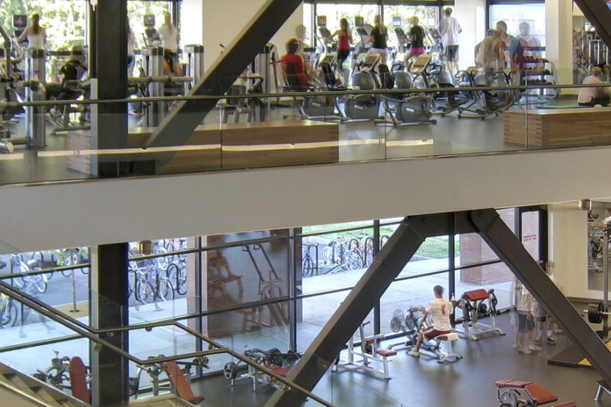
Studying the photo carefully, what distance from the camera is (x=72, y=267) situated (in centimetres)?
949

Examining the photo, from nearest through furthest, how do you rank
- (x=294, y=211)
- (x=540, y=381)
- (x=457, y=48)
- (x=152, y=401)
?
(x=152, y=401) → (x=294, y=211) → (x=540, y=381) → (x=457, y=48)

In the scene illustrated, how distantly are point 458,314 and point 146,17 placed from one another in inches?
284

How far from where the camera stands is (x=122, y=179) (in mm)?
9122

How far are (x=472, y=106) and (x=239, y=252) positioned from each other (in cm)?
669

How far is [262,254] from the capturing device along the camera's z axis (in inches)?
702

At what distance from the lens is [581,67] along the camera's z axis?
22954 millimetres

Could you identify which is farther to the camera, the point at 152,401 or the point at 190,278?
the point at 190,278

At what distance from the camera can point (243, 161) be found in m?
9.72

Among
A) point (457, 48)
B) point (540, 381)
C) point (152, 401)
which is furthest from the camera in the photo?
point (457, 48)

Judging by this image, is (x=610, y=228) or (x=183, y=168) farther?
(x=610, y=228)

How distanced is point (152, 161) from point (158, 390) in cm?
184

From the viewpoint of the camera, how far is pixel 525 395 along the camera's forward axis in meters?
14.7

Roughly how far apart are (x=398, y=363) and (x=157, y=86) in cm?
683

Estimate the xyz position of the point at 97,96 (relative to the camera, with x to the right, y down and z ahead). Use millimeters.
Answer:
(-1654, -842, 9725)

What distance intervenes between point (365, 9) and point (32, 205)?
56.3 feet

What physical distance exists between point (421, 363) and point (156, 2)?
8.03 meters

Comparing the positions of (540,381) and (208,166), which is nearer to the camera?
(208,166)

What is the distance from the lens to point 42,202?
880 centimetres

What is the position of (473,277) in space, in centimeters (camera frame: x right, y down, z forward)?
(300, 131, 2130)

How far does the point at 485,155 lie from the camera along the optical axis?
1112cm

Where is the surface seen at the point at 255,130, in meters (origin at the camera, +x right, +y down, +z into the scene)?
(-0.40, -0.59, 9.86)

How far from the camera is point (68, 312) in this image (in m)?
8.81
